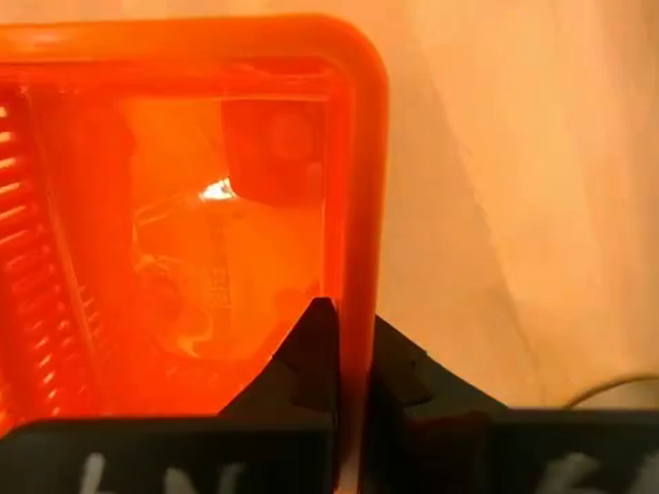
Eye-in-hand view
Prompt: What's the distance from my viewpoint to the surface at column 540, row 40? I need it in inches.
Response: 6.6 inches

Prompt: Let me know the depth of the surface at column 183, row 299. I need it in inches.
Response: 7.2 inches

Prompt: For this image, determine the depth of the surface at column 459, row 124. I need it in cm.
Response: 17.5 centimetres

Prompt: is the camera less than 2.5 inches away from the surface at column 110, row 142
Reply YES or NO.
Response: NO

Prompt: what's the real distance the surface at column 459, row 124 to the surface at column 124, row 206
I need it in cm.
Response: 13.4 centimetres

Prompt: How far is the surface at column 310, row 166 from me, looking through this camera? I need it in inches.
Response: 6.5 inches

